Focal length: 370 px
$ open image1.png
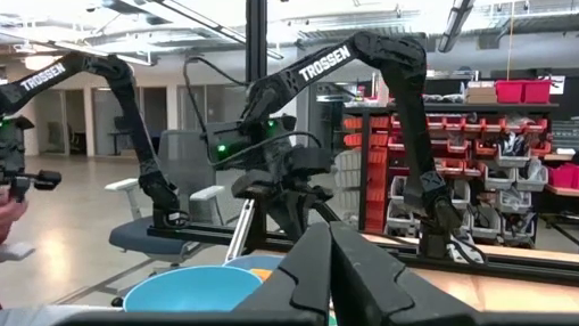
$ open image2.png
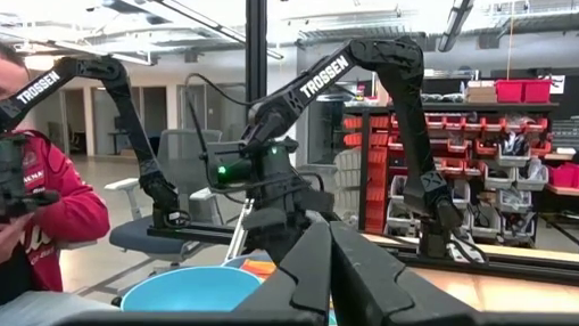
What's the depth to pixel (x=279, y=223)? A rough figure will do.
0.5 meters
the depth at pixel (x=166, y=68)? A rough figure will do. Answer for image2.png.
4.8 meters
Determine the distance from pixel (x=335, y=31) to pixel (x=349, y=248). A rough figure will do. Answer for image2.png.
4.9 meters
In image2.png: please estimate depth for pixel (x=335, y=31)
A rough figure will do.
4.6 meters
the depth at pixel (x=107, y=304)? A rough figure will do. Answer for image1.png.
2.1 meters
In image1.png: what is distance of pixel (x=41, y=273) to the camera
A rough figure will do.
2.6 meters
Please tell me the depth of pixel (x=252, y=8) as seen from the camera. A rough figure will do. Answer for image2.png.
0.7 meters
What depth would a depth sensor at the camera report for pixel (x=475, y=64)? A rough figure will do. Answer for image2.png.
4.4 meters
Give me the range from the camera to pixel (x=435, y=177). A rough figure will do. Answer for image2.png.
0.7 meters
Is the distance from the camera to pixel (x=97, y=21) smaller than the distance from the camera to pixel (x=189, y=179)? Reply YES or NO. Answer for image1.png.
NO
